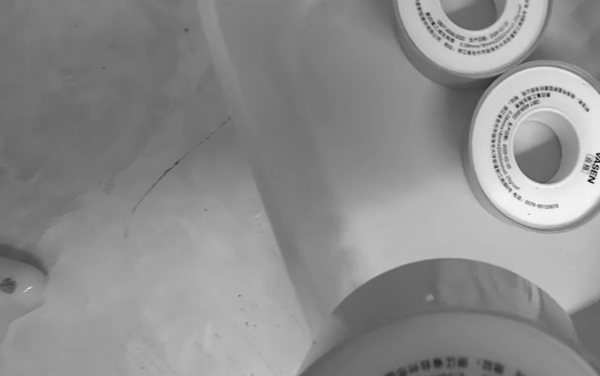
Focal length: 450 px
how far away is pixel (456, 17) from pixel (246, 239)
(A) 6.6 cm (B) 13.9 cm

(B) 13.9 cm

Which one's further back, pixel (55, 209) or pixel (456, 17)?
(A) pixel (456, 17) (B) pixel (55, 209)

(B) pixel (55, 209)

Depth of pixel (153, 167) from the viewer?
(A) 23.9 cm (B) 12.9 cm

(A) 23.9 cm

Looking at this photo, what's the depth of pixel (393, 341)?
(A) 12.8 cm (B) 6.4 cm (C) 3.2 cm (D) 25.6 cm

(B) 6.4 cm

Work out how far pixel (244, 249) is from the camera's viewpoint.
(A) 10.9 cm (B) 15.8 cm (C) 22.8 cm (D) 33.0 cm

(C) 22.8 cm

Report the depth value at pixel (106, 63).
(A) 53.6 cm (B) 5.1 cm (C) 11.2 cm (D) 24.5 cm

(D) 24.5 cm

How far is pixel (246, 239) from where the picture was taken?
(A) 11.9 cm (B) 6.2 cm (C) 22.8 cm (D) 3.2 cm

(C) 22.8 cm

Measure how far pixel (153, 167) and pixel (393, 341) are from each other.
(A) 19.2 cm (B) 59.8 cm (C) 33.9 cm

(A) 19.2 cm

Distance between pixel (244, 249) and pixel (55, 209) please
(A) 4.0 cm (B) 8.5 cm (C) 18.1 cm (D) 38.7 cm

(B) 8.5 cm

